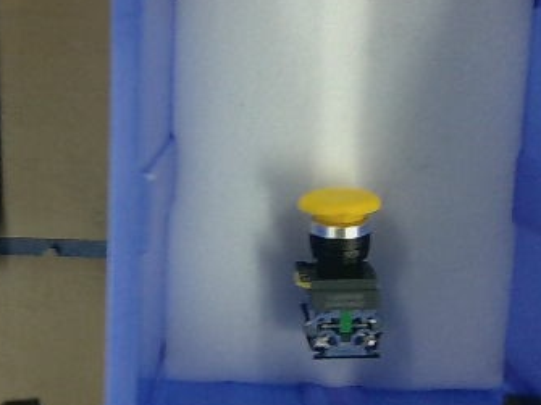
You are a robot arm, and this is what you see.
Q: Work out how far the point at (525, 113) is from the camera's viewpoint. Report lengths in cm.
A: 38.4 centimeters
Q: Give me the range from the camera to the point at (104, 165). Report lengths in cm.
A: 41.1 centimeters
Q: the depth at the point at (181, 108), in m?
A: 0.376 meters
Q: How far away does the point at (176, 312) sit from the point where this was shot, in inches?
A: 15.6 inches
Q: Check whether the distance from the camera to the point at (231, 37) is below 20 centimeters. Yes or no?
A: no
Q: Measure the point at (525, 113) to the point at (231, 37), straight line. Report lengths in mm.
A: 152 millimeters
